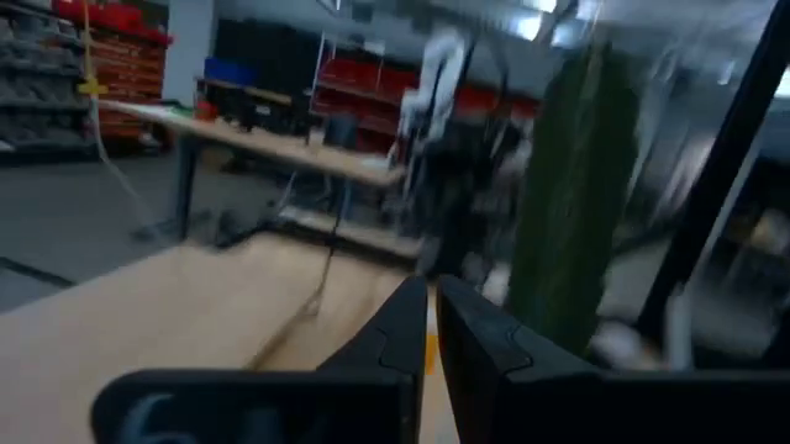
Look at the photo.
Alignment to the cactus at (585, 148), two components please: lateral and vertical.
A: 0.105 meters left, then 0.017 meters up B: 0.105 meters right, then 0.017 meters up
B
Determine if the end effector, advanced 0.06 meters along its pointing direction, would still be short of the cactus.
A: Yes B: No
A
